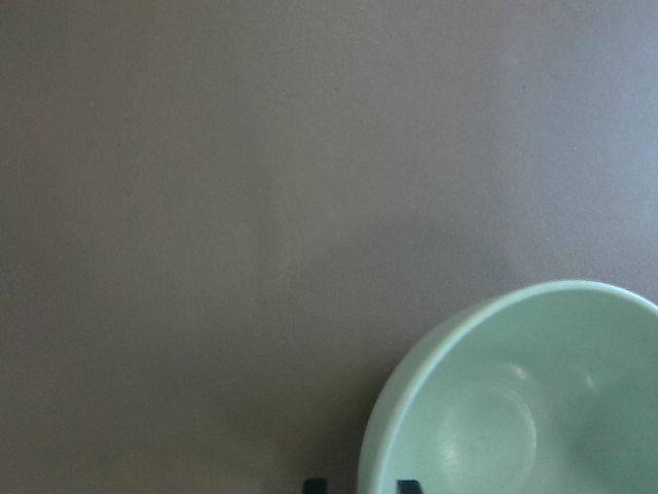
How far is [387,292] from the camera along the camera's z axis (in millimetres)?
191

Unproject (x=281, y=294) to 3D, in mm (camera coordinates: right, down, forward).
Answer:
(-18, 17, 180)

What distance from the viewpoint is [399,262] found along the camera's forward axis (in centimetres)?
19.4

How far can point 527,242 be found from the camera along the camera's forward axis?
21.1 cm

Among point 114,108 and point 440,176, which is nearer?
point 114,108

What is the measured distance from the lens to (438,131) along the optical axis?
202 mm

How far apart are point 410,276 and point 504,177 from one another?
2.47 inches

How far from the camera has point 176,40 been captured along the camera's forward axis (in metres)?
0.176

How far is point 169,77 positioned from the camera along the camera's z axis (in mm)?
174

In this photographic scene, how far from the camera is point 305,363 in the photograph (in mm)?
181

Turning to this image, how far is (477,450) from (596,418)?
4.8cm

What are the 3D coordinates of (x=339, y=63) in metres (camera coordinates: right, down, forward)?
(0.004, -0.075, 0.192)

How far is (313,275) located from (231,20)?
0.334 ft

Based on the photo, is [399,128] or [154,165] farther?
[399,128]

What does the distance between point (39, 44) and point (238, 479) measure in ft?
0.546

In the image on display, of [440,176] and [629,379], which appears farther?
[440,176]

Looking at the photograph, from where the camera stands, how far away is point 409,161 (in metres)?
0.198

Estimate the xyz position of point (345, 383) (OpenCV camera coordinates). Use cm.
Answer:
(0.6, 5.1, 18.4)

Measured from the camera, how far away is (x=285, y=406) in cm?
17.8

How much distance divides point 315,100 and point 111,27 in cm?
7.7

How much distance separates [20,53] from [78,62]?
1.8 centimetres
